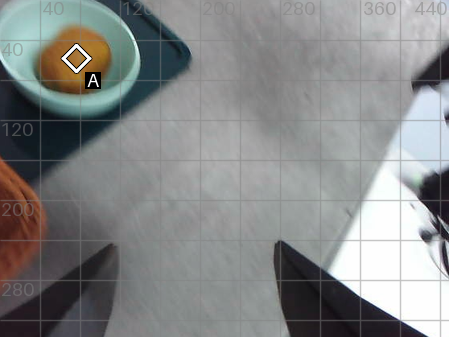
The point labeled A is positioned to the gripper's left.
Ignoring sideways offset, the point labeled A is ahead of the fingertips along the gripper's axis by 24.2 cm.
